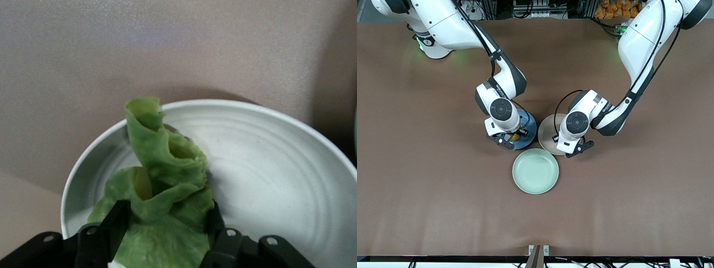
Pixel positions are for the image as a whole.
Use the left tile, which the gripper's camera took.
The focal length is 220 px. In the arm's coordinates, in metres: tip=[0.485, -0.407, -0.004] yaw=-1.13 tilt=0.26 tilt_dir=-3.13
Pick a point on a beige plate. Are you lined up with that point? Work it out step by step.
Beige plate: pixel (279, 162)
Where the gripper would land: (166, 218)
Gap right in the image ≈ 0.074 m
Gap up in the image ≈ 0.054 m
Image right, in the arm's axes = (cos(yaw), sin(yaw)) = (cos(-1.13), sin(-1.13)) = (0.427, -0.904)
Image up, in the arm's axes = (-sin(yaw), cos(yaw)) = (0.904, 0.427)
Move = gap right × image right + gap up × image up = 0.074 × (0.427, -0.904) + 0.054 × (0.904, 0.427) = (0.080, -0.044) m
Target = tip + move = (0.485, -0.407) + (0.080, -0.044) = (0.565, -0.451) m
Distance to move = √(0.080² + (-0.044)²) = 0.091 m
Lined up (within 0.02 m)? 0.091 ≥ 0.02, so no
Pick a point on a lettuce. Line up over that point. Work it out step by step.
Lettuce: pixel (159, 190)
Where the gripper would land: (166, 218)
Gap right in the image ≈ 0.001 m
Gap up in the image ≈ 0.040 m
Image right, in the arm's axes = (cos(yaw), sin(yaw)) = (cos(-1.13), sin(-1.13)) = (0.427, -0.904)
Image up, in the arm's axes = (-sin(yaw), cos(yaw)) = (0.904, 0.427)
Move = gap right × image right + gap up × image up = 0.001 × (0.427, -0.904) + 0.040 × (0.904, 0.427) = (0.037, 0.016) m
Target = tip + move = (0.485, -0.407) + (0.037, 0.016) = (0.522, -0.391) m
Distance to move = √(0.037² + 0.016²) = 0.040 m
Lined up before the move (within 0.02 m)? 0.040 ≥ 0.02, so no
